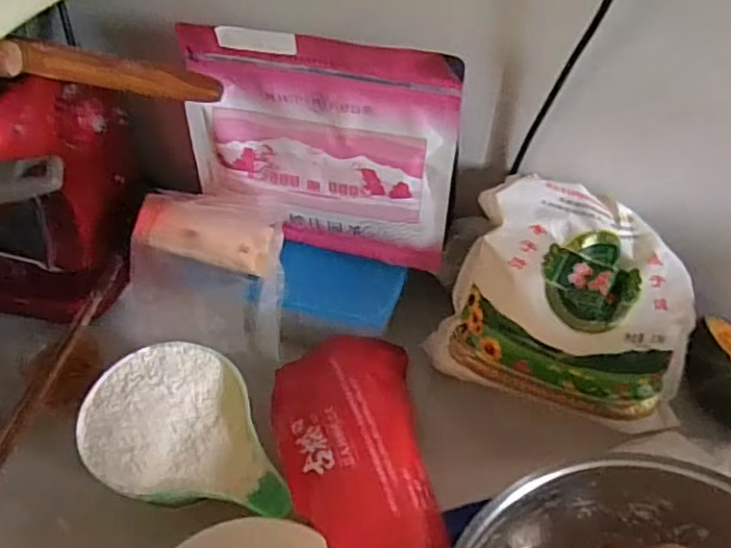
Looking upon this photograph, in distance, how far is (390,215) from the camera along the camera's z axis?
59.8 cm

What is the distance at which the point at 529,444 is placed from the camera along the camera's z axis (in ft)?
2.209

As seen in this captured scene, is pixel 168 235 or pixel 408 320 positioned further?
pixel 408 320

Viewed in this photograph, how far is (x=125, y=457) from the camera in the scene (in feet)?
1.657

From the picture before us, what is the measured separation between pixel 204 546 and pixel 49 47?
15.29 inches

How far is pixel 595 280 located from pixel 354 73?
0.259m

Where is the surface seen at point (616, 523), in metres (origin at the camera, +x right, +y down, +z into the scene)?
(0.200, 0.199, 0.527)

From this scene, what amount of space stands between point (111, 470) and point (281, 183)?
0.912 ft

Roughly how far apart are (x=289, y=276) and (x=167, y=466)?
19.6 centimetres

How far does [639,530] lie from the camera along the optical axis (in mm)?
521

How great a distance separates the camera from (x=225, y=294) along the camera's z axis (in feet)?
1.897

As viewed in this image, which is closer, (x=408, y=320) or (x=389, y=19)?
(x=389, y=19)

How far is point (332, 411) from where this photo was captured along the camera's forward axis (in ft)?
1.701

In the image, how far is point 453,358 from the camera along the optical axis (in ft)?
1.973

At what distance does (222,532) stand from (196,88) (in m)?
0.333

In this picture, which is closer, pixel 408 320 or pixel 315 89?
pixel 315 89

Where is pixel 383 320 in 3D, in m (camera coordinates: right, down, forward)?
(0.016, 0.043, 0.604)

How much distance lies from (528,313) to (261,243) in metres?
0.239

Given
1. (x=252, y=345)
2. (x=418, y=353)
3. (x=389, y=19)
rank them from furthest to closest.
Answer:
(x=418, y=353) → (x=252, y=345) → (x=389, y=19)

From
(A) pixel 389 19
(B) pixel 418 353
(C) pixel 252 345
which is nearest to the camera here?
(A) pixel 389 19

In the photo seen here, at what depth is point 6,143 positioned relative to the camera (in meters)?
0.511

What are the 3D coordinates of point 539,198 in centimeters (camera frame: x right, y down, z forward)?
(14.9, -6.5, 56.7)

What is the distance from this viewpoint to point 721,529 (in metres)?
0.494
